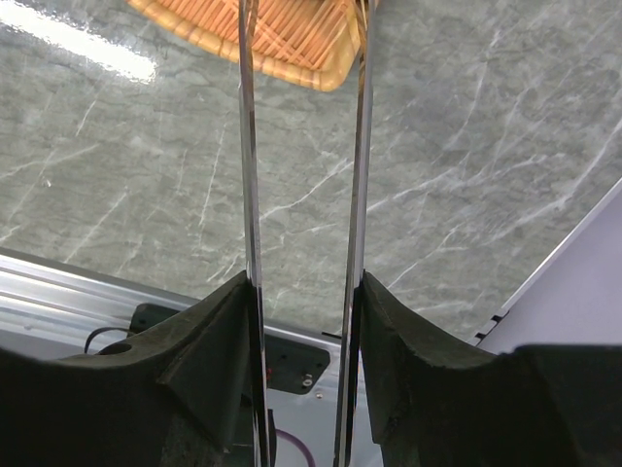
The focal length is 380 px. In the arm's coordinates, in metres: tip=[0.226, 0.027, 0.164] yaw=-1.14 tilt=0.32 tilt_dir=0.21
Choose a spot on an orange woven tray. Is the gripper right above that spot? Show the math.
Orange woven tray: at (307, 43)
Going straight down, the gripper lands at: (297, 143)
Error right in the image ≈ 0.008 m
Error up in the image ≈ 0.070 m
Image right, in the arm's axes = (cos(yaw), sin(yaw)) = (cos(-1.14), sin(-1.14)) = (0.418, -0.909)
Image up, in the arm's axes = (-sin(yaw), cos(yaw)) = (0.909, 0.418)
Move = error right × image right + error up × image up = 0.008 × (0.418, -0.909) + 0.070 × (0.909, 0.418) = (0.067, 0.022) m
New position = tip + move = (0.226, 0.027) + (0.067, 0.022) = (0.293, 0.049) m
Distance to move = √(0.067² + 0.022²) = 0.071 m
Lined up (within 0.02 m)? 0.071 ≥ 0.02, so no
